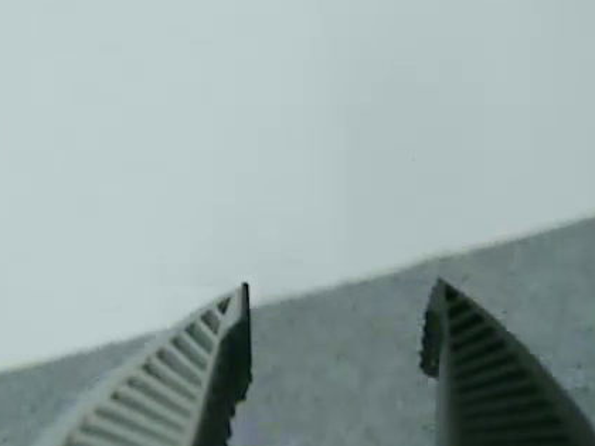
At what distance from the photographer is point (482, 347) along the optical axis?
10.9 cm

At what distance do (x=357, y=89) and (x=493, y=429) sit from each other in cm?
45.4

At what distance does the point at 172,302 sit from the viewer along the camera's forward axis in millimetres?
545

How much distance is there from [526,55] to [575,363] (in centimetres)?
26.3

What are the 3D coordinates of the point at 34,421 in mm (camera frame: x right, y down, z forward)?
(-187, 141, 465)

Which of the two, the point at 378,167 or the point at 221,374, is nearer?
the point at 221,374

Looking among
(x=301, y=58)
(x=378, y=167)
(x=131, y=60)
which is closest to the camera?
(x=131, y=60)

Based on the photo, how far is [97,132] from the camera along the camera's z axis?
46.6 cm

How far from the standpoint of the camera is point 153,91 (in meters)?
0.468

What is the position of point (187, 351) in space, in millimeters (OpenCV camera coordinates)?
(-18, 21, 106)

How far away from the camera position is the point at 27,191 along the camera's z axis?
46.6 centimetres

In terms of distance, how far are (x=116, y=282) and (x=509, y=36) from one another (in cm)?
38.9

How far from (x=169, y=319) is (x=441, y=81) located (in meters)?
0.309

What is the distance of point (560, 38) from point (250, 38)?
283 mm

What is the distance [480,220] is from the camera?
2.038 ft

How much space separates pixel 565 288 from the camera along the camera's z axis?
22.14 inches

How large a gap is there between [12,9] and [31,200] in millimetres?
135

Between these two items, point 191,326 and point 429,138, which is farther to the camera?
point 429,138

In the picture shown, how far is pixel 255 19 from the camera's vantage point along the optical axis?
472 mm

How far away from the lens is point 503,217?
62.9 centimetres

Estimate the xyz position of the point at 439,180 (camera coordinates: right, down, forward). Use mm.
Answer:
(131, -39, 585)

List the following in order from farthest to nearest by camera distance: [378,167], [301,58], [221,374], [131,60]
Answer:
[378,167] → [301,58] → [131,60] → [221,374]

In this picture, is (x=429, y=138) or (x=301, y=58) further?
(x=429, y=138)
